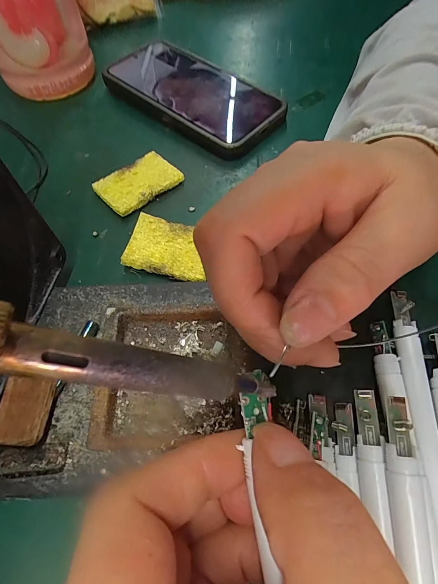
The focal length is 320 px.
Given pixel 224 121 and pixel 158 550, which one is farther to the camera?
pixel 224 121

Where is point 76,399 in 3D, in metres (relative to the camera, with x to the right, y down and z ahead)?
(-0.068, 0.051, 0.151)

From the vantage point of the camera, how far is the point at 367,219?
0.333 feet

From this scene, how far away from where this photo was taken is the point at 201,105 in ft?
0.846

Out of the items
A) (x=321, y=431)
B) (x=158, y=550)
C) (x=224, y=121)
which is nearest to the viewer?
(x=158, y=550)

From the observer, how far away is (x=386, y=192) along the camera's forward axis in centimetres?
10.1

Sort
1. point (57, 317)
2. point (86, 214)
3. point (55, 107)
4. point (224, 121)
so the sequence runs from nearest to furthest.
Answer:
point (57, 317) < point (86, 214) < point (224, 121) < point (55, 107)

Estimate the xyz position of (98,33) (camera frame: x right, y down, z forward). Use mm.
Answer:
(-129, -277, 339)

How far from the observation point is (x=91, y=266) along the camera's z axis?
20.0 cm

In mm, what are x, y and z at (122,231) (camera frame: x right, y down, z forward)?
(-65, -41, 213)

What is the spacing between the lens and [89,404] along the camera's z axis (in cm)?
14.9

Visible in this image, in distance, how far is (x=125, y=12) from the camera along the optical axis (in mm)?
343

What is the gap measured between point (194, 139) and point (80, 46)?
0.137 m

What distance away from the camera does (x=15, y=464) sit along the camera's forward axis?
5.35 inches

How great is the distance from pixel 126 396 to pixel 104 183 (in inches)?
5.94

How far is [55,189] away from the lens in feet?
0.767

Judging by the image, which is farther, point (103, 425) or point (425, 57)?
point (425, 57)

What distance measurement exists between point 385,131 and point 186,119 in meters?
0.159

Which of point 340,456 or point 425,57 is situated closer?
point 340,456

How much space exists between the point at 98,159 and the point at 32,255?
121 mm

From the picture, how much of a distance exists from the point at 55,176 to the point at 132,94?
0.099 meters

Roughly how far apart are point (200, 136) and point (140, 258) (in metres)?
0.117

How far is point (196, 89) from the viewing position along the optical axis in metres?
0.266
